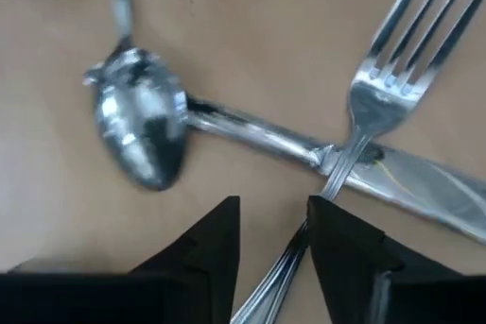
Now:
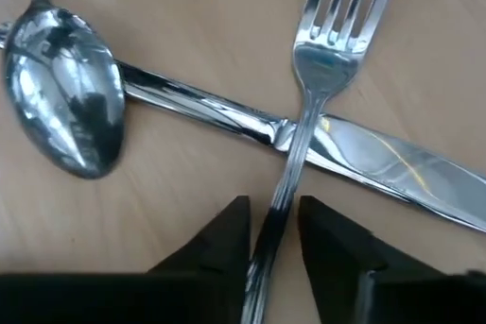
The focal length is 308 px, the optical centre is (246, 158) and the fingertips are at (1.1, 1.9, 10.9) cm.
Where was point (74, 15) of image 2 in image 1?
[151, 53]
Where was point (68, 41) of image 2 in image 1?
[144, 73]
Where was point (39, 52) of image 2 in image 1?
[121, 82]
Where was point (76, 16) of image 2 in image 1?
[152, 54]
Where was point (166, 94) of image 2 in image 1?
[225, 121]
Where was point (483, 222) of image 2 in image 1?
out of view
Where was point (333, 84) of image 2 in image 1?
[383, 121]
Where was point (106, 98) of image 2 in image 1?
[170, 119]
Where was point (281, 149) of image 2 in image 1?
[323, 173]
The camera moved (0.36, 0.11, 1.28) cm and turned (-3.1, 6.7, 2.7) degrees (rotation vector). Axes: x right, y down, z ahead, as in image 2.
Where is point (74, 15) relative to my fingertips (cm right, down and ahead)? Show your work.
Match in image 1: (151, 53)
Lens distortion: small
With the camera's turn undone = (151, 53) rotated by (3.1, -6.7, -2.7) degrees = (102, 34)
Disparity in x = 102 - 74 = 28 px
Pixels from centre = 102 - 246 = -144 px
Depth = (focal length · move right - pixels from centre · move ahead) / disparity = (308 · 0.36 - (-144) · 1.28) / 28 = (110.88 - (-184.32)) / 28 = 295.2 / 28 = 10.5 cm
Right of the camera = (x - centre x) · depth / focal length = (74 - 246) · 10.5 / 308 = -5.9 cm
Down from the camera = (y - centre y) · depth / focal length = (15 - 158) · 10.5 / 308 = -4.9 cm
Offset = (right, down, depth) - fingertips = (-5.9, -4.9, 10.5) - (1.1, 1.9, 10.9) = (-7.0, -6.8, -0.4) cm
If I closed now, would that point be between the fingertips? no
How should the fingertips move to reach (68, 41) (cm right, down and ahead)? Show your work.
Match in image 1: (144, 73)
Lens distortion: small, but the shift is too small to rely on once the turn is undone
Estimated depth ≈ 10.3 cm
Right of the camera = (x - centre x) · depth / focal length = (68 - 246) · 10.3 / 308 = -6.0 cm
Down from the camera = (y - centre y) · depth / focal length = (41 - 158) · 10.3 / 308 = -3.9 cm
Offset = (right, down, depth) - fingertips = (-6.0, -3.9, 10.3) - (1.1, 1.9, 10.9) = (-7.1, -5.8, -0.6) cm
If I closed now, would that point be between the fingertips? no
